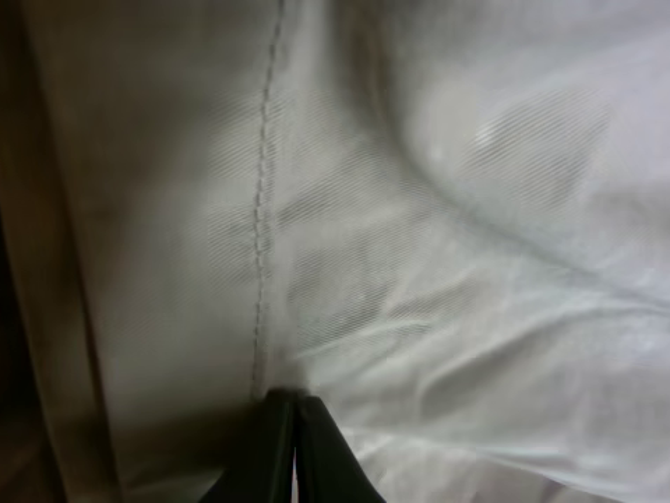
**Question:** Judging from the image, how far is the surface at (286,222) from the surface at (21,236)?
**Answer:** 4.4 cm.

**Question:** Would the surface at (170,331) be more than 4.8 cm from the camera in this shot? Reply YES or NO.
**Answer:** YES.

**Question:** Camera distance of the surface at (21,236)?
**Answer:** 6.7 cm.

